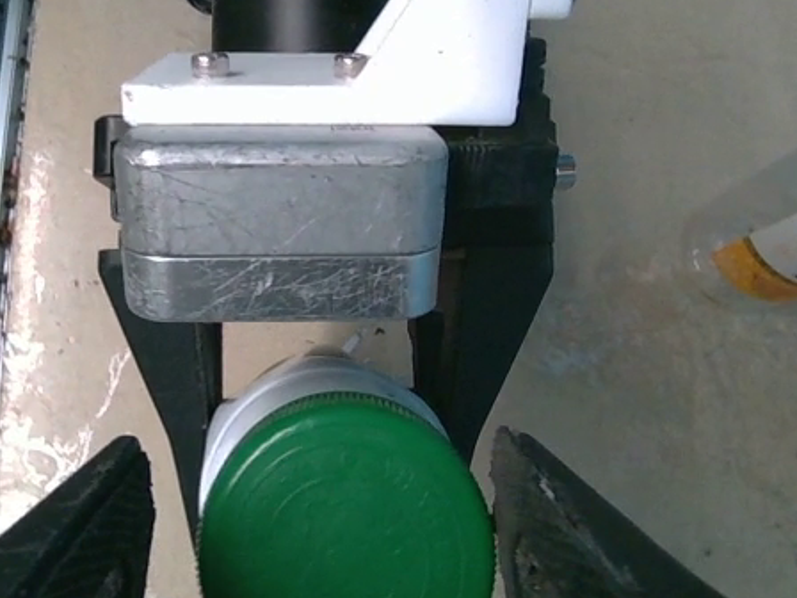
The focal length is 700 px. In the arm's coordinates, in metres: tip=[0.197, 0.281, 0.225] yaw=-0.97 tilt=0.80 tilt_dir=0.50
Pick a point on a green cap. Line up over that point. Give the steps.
Green cap: pixel (347, 547)
Going straight down, the gripper lands at: (320, 470)
Offset right in the picture ≈ 0.003 m
Offset up in the picture ≈ -0.009 m
Picture right, in the arm's axes = (cos(yaw), sin(yaw)) = (cos(-0.97), sin(-0.97)) = (0.565, -0.825)
Picture up, in the arm's axes = (-sin(yaw), cos(yaw)) = (0.825, 0.565)
Move = offset right · picture right + offset up · picture up = 0.003 · (0.565, -0.825) + (-0.009) · (0.825, 0.565) = (-0.006, -0.008) m
New position = tip + move = (0.197, 0.281) + (-0.006, -0.008) = (0.191, 0.273) m
Distance to move = √((-0.006)² + (-0.008)²) = 0.010 m
Already lined up (within 0.02 m)? 0.010 < 0.02, so yes
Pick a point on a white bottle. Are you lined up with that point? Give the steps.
White bottle: pixel (790, 235)
Going straight down, the gripper lands at: (320, 470)
Offset right in the picture ≈ 0.201 m
Offset up in the picture ≈ 0.084 m
Picture right, in the arm's axes = (cos(yaw), sin(yaw)) = (cos(-0.97), sin(-0.97)) = (0.565, -0.825)
Picture up, in the arm's axes = (-sin(yaw), cos(yaw)) = (0.825, 0.565)
Move = offset right · picture right + offset up · picture up = 0.201 · (0.565, -0.825) + 0.084 · (0.825, 0.565) = (0.183, -0.118) m
New position = tip + move = (0.197, 0.281) + (0.183, -0.118) = (0.380, 0.163) m
Distance to move = √(0.183² + (-0.118)²) = 0.218 m
Lined up (within 0.02 m)? 0.218 ≥ 0.02, so no
